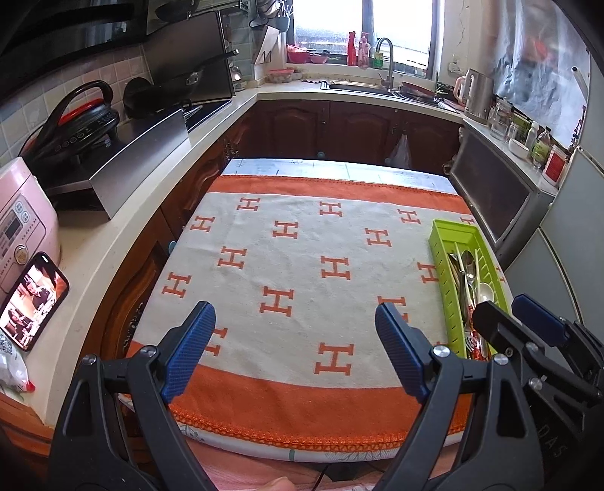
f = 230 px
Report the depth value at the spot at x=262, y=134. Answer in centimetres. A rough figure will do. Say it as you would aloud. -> one hundred eleven centimetres
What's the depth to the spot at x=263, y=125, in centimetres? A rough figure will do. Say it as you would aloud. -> one hundred seven centimetres
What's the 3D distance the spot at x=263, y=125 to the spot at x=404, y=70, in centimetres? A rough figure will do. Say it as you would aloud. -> one hundred thirteen centimetres
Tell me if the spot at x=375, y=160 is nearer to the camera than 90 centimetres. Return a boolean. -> false
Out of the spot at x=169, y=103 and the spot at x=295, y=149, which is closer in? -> the spot at x=169, y=103
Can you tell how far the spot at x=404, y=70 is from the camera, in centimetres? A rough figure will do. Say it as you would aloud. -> one hundred twenty centimetres
